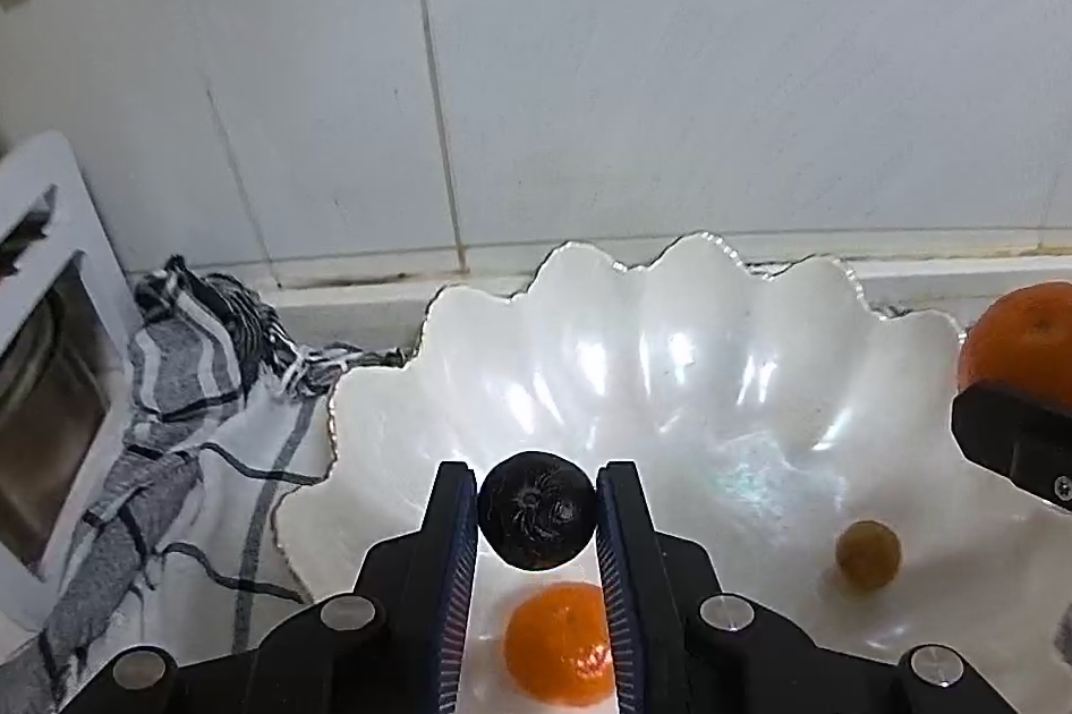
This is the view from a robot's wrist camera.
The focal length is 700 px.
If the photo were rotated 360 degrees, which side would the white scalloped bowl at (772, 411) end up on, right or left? right
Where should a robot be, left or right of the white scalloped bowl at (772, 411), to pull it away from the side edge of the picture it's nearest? left
